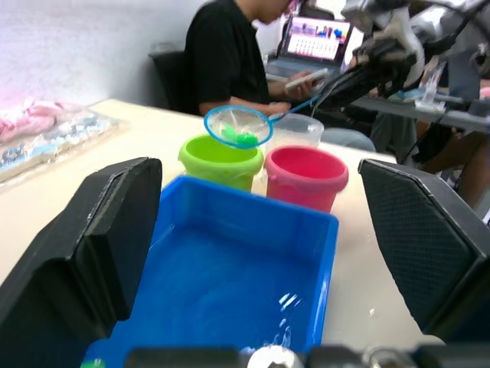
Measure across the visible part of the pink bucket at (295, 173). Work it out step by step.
True size ≈ 10.4 cm
Edge pixels: (265, 165), (345, 186)
Size in the image = √((345 − 265)² + (186 − 165)²) = 83 px
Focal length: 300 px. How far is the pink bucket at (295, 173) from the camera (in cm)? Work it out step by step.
Distance from the camera = focal length × true size ÷ size in the image = 300 × 10.4 ÷ 83 = 37.6 cm
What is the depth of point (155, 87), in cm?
100.3
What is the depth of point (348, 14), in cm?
34.8
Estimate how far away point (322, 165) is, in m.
0.414
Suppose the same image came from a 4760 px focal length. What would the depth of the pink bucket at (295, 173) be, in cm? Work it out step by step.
Distance from the camera = focal length × true size ÷ size in the image = 4760 × 10.4 ÷ 83 = 596.4 cm
